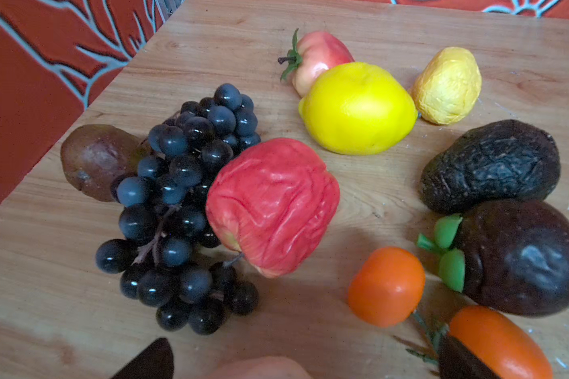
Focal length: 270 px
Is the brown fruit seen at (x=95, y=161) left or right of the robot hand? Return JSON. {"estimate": "left"}
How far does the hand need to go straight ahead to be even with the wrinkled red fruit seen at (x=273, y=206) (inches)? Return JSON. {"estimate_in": 2.2}
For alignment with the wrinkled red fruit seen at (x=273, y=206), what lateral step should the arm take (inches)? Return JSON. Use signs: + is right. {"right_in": -0.5}
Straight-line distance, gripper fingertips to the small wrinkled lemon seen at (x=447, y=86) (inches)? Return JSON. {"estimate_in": 8.3}
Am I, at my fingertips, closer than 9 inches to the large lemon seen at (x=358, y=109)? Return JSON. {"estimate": true}
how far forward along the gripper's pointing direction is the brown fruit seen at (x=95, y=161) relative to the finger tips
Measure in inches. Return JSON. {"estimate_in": 4.0}
